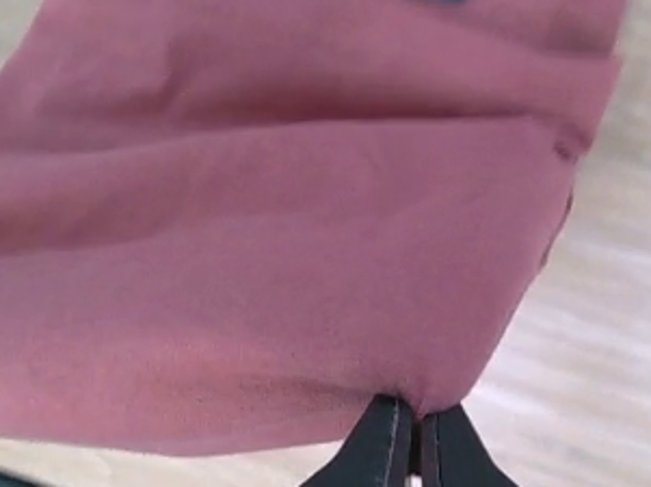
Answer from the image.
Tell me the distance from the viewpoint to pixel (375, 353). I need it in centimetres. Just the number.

15.0

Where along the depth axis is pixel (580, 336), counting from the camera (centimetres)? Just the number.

30.4

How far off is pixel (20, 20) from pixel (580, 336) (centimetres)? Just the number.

24.4

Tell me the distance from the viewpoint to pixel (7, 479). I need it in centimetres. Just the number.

38.0

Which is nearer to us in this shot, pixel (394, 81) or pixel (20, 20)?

pixel (394, 81)

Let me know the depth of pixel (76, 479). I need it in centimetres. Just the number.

37.0

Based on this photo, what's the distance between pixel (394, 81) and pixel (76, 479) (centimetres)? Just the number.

21.8

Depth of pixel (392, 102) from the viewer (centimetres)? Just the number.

29.1

